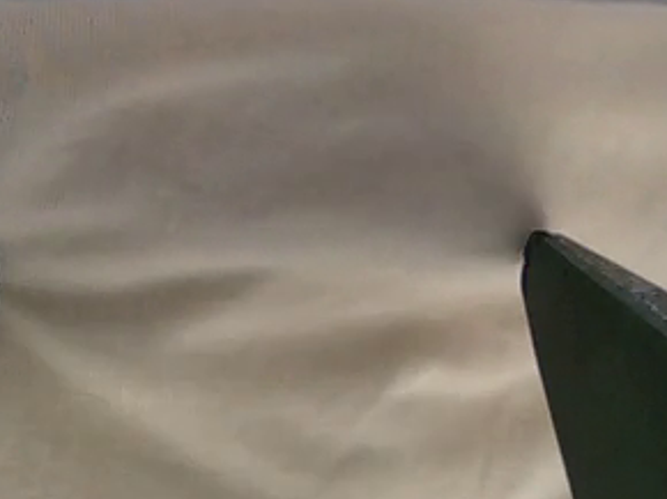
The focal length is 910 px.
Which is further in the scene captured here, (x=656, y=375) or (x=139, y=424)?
(x=139, y=424)

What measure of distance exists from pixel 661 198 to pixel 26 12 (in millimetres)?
120

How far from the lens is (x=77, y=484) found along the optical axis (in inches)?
6.22

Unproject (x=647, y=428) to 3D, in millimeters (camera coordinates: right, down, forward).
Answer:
(35, 20, 107)

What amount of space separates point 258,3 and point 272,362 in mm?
66

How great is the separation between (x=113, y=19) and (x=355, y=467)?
104 mm

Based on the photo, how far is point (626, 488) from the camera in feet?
0.376

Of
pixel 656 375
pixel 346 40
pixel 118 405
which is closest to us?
pixel 656 375

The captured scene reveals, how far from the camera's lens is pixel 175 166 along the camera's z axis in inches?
5.20

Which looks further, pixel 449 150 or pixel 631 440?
pixel 449 150

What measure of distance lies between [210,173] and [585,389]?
2.40 inches

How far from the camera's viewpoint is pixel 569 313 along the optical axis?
0.133 m

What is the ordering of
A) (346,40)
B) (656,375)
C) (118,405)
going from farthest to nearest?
(118,405), (346,40), (656,375)

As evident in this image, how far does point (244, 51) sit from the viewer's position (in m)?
0.127

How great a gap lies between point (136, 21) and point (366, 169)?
0.045 metres

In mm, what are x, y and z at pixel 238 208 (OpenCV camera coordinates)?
(-15, -7, 140)

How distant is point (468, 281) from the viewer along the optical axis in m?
0.167

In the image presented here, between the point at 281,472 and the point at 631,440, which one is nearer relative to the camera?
the point at 631,440

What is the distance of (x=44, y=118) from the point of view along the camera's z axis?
0.390 feet

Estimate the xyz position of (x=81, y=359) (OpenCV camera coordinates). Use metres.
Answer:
(-0.041, 0.018, 0.148)

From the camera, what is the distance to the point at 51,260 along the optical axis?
0.442ft

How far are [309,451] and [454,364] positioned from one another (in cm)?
3.2

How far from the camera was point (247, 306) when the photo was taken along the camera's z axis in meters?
0.152
